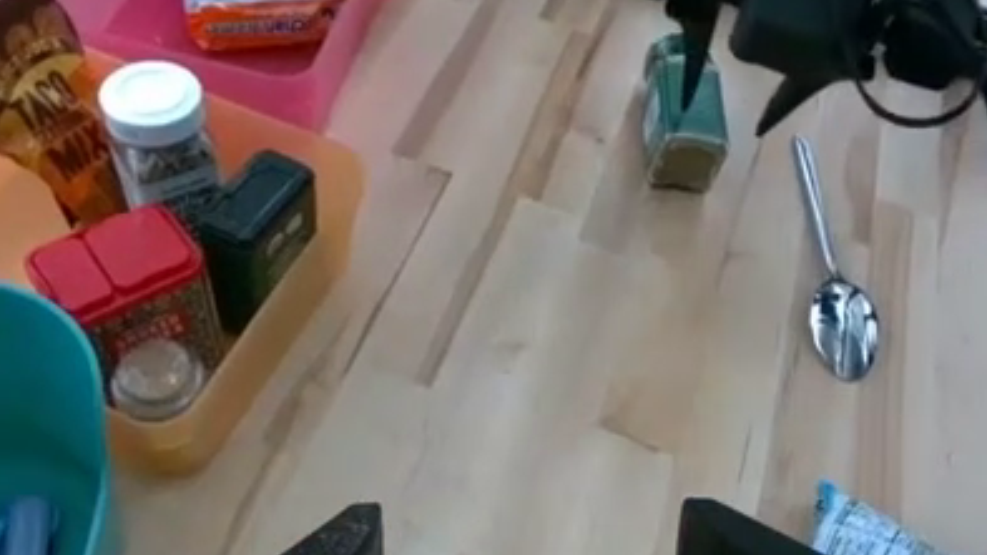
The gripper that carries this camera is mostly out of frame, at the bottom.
> Say how the jaws should travel, in their own frame, to arrive at the taco mix packet near column 8, row 69. Measure in centimetres.
left 22.7, up 6.9 and forward 31.8
> How much approach distance remains between the fingertips and the red-lidded box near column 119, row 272 (centimetres)?
24.2
> For alignment with the white-capped jar near column 154, row 106, how should the TCP move sideways and vertically in the tool frame (centimetres)?
left 14.8 and up 5.2
